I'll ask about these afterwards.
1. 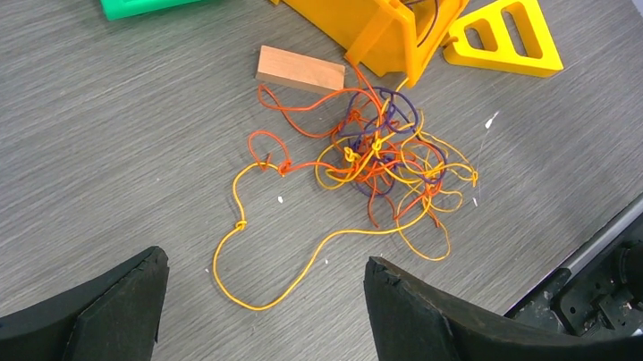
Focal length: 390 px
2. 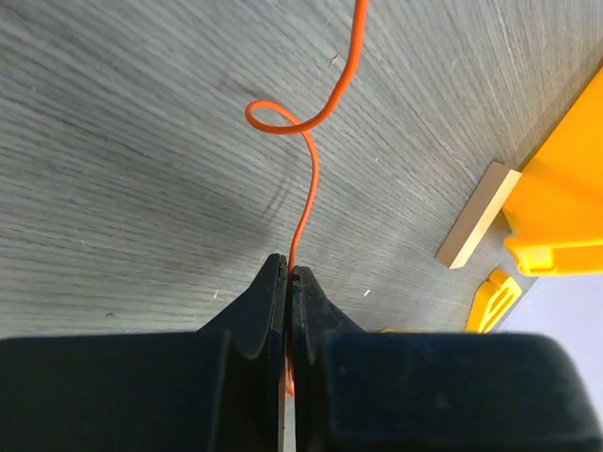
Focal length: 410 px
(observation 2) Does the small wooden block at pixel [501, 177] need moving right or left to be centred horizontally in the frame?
left
